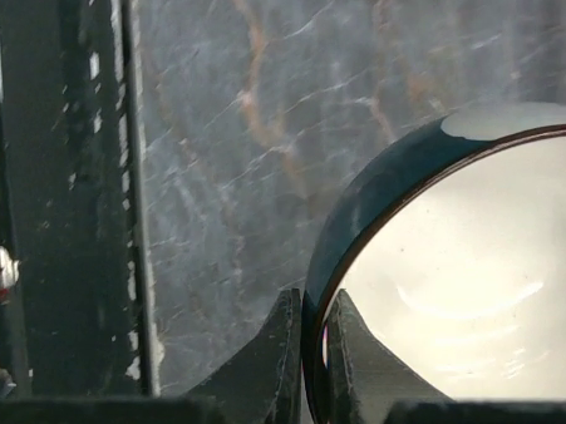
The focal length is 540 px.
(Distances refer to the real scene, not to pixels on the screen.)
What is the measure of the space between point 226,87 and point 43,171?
7.6 cm

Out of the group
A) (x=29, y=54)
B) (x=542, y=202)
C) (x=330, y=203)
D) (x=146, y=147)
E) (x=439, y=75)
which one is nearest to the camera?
(x=542, y=202)

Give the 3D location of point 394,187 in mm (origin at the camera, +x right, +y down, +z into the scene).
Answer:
(24, -5, 115)

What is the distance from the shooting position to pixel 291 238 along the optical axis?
0.25m

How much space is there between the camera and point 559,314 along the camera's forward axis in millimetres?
159

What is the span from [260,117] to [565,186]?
0.13 meters

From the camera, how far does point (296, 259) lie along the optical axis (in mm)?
248

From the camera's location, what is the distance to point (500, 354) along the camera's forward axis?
0.529 feet

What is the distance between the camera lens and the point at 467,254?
0.511 ft

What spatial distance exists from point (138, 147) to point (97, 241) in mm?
38

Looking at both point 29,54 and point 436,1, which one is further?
point 436,1

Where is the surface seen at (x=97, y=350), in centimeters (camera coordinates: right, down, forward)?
(-7.0, 5.3, 20.9)

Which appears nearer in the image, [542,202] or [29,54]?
[542,202]

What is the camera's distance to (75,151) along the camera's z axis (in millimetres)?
198

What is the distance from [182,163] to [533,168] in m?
0.13

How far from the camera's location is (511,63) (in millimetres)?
301

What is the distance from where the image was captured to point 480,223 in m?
0.15

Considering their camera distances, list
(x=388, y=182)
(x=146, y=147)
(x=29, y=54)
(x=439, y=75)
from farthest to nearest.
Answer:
(x=439, y=75) > (x=146, y=147) > (x=29, y=54) > (x=388, y=182)

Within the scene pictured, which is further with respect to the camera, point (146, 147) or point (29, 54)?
point (146, 147)

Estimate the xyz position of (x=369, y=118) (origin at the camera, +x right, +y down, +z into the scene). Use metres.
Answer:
(0.042, -0.044, 0.258)

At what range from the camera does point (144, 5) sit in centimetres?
20.4

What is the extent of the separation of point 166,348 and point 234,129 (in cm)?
9.3

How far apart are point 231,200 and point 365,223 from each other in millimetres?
123
